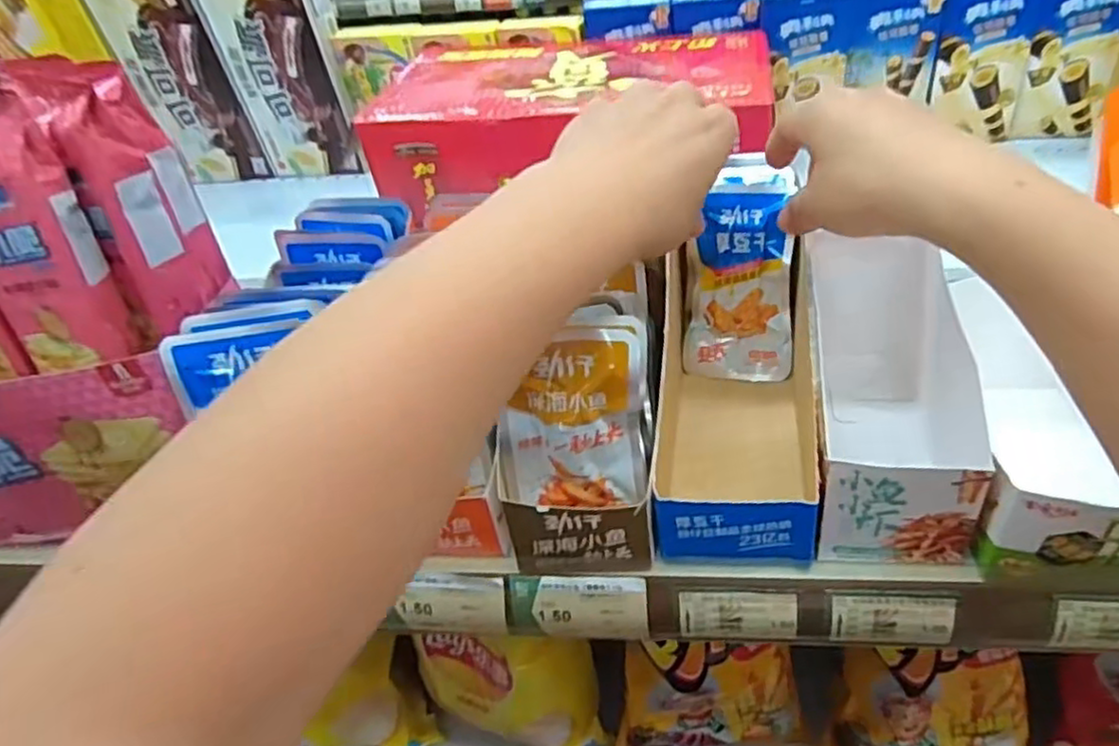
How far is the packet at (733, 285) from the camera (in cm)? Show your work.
Endpoints: (744, 162), (739, 381)
Real size: about 14.4 cm
Size in the image = sqrt((744 - 739)^2 + (381 - 162)^2) = 219 px
Focal length: about 700 px
Depth = focal length * real size / size in the image = 700 * 14.4 / 219 = 46.0 cm
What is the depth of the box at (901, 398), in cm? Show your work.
Endpoints: (895, 237), (907, 562)
Real size: about 18.7 cm
Size in the image = sqrt((907 - 895)^2 + (562 - 237)^2) = 325 px
Depth = focal length * real size / size in the image = 700 * 18.7 / 325 = 40.3 cm
